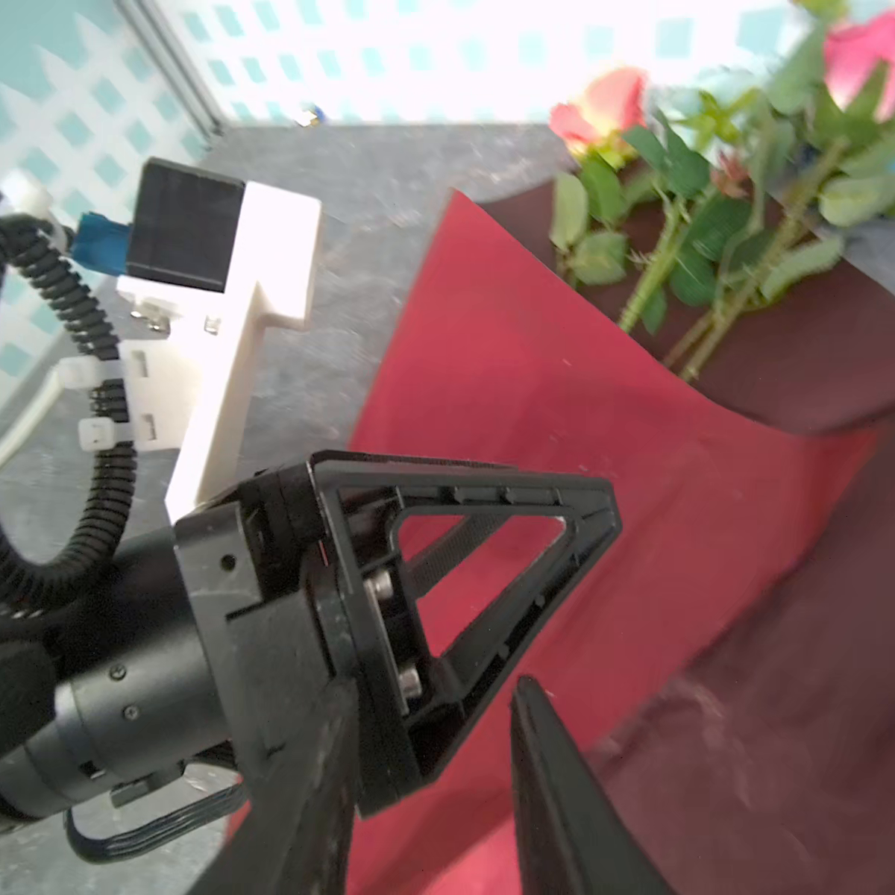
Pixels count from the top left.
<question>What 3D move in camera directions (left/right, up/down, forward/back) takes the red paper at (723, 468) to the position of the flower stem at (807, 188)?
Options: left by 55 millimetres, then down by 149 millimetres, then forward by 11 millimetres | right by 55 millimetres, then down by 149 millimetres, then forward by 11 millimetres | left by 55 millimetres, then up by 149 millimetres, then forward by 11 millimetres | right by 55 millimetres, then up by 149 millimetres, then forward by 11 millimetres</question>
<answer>right by 55 millimetres, then up by 149 millimetres, then forward by 11 millimetres</answer>
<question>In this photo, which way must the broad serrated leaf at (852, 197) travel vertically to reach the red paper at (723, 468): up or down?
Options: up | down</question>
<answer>down</answer>
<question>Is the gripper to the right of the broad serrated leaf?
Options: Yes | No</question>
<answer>No</answer>
